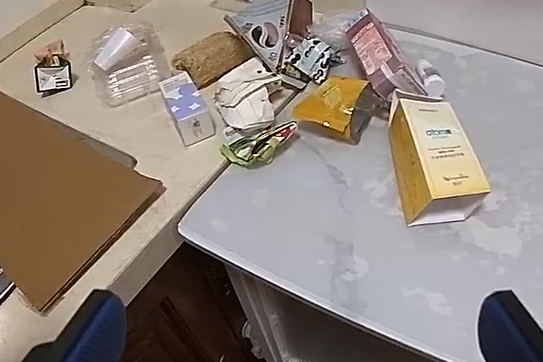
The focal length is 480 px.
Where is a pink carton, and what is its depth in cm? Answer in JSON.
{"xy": [379, 56], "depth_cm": 48.0}
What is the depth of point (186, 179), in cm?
45.1
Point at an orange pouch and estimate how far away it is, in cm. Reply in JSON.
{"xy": [336, 107], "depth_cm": 45.2}
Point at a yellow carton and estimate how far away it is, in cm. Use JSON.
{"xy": [437, 157], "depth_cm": 38.3}
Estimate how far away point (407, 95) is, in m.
0.44
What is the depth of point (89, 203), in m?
0.43
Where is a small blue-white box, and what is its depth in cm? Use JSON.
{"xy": [188, 109], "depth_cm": 47.5}
